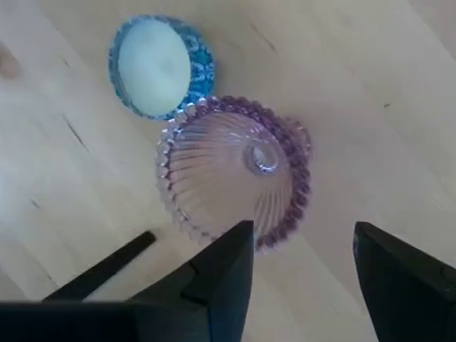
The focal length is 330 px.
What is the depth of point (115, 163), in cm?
26.2
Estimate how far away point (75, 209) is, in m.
0.29
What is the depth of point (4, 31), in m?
0.26
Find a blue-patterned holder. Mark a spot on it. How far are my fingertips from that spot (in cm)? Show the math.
Where the fingertips would meet: pixel (308, 236), depth ≈ 10.9 cm
Blue-patterned holder: pixel (202, 65), depth ≈ 19.3 cm
Forward = object depth − fingertip depth = 19.3 − 10.9 = 8.4 cm
Right of the fingertips ≈ -5.4 cm
Down from the fingertips ≈ -8.6 cm
Distance = √(forward² + right² + down²) = √(8.4² + (-5.4)² + (-8.6)²) = 13.2 cm
